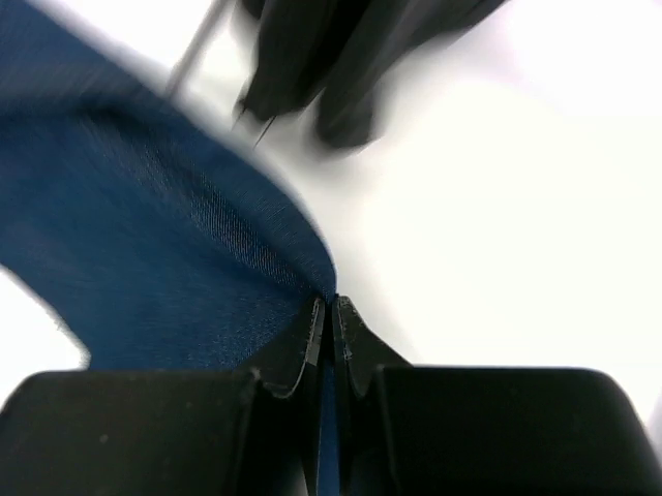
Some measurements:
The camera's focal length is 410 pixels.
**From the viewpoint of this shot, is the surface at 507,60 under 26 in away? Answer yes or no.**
yes

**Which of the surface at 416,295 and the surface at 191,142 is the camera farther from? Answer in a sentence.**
In this photo, of the surface at 416,295 and the surface at 191,142, the more distant one is the surface at 416,295.

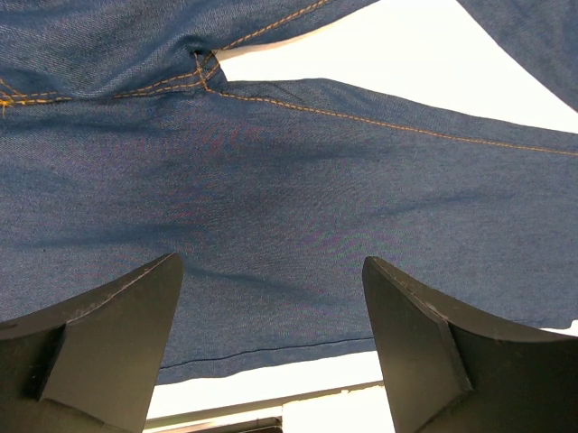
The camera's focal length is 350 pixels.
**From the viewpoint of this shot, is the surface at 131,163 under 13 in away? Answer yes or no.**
yes

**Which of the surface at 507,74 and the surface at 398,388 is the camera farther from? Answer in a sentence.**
In this photo, of the surface at 507,74 and the surface at 398,388, the more distant one is the surface at 507,74.

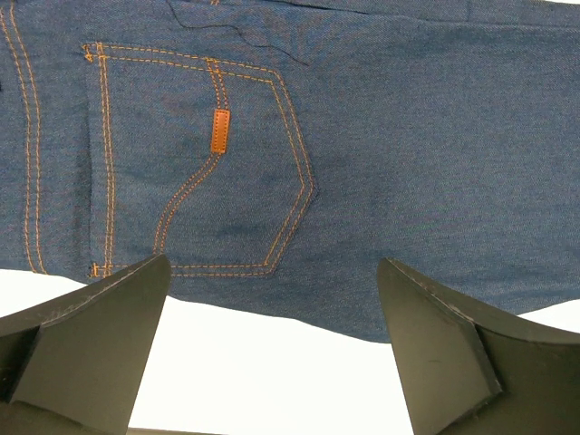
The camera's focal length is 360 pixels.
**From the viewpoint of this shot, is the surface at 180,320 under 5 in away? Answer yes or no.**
no

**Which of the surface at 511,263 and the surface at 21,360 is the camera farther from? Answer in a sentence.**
In this photo, of the surface at 511,263 and the surface at 21,360, the more distant one is the surface at 511,263.

